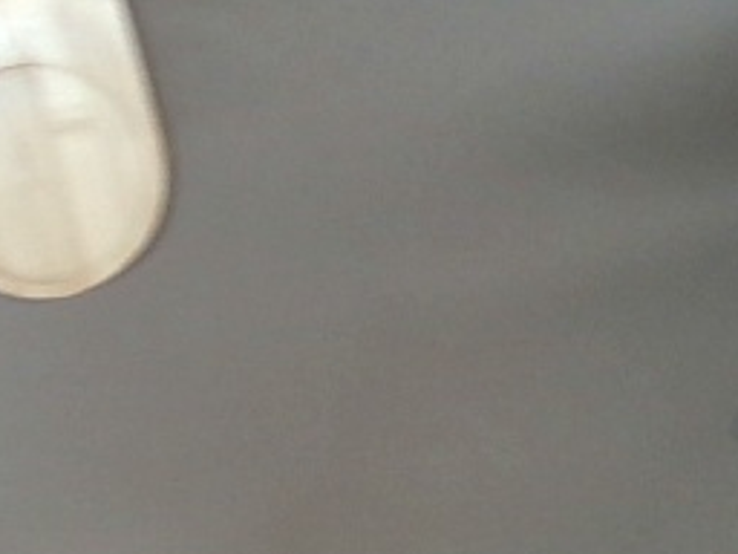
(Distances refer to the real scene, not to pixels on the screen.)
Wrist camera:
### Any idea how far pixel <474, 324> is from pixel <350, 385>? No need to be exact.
~78mm

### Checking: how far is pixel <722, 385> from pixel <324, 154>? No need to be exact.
~264mm

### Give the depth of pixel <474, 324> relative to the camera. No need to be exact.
~641mm

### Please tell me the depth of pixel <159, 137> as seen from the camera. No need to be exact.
~605mm

